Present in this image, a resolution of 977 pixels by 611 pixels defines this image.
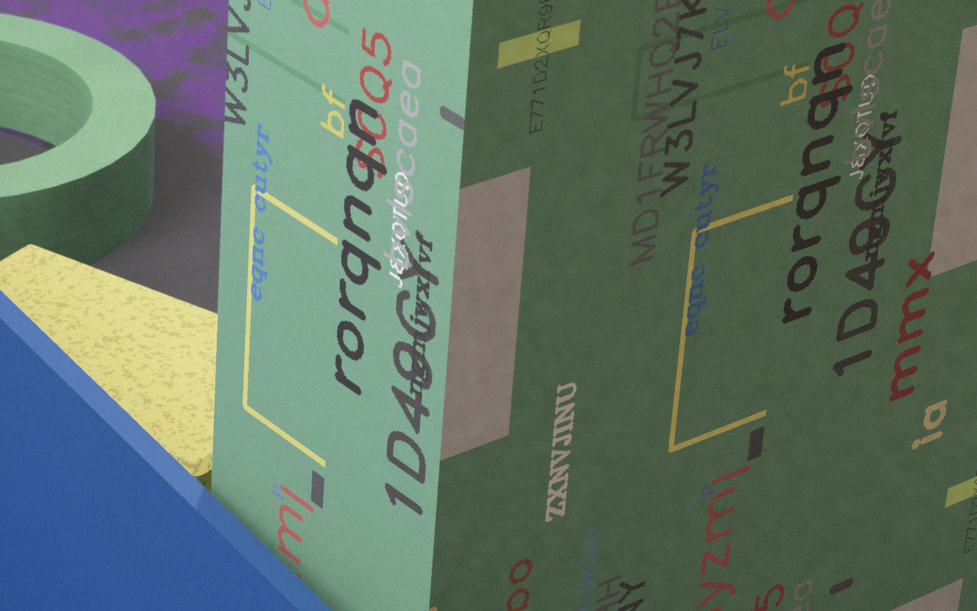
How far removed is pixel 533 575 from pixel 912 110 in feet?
0.340

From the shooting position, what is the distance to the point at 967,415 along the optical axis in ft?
2.172

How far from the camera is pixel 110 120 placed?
85.5 cm

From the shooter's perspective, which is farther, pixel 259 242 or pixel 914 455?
pixel 914 455

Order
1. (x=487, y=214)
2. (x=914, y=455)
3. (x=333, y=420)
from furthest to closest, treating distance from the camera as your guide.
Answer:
(x=914, y=455) > (x=333, y=420) > (x=487, y=214)

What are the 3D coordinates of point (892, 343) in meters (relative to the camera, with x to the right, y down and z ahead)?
(0.072, 0.007, 0.637)

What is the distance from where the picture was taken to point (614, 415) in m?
0.594

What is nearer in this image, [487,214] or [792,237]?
[487,214]

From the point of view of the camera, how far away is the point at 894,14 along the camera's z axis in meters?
0.598

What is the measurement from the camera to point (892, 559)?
66.6 centimetres

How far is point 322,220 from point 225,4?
16.08 inches

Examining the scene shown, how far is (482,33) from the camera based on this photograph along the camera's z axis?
1.755 ft

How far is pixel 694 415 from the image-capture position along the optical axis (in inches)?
23.94

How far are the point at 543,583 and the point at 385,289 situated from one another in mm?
64

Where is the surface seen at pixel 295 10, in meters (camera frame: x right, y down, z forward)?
(-0.031, -0.047, 0.567)

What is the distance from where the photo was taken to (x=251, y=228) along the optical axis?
0.594m

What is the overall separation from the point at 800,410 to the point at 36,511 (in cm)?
14.8

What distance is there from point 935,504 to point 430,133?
164mm

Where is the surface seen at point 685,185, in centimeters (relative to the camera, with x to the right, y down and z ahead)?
(3.2, -2.0, 58.1)

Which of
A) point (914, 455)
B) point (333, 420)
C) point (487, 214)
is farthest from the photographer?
point (914, 455)

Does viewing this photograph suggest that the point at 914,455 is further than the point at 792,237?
Yes

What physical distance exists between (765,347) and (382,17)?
104mm

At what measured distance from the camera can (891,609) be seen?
67.3 centimetres
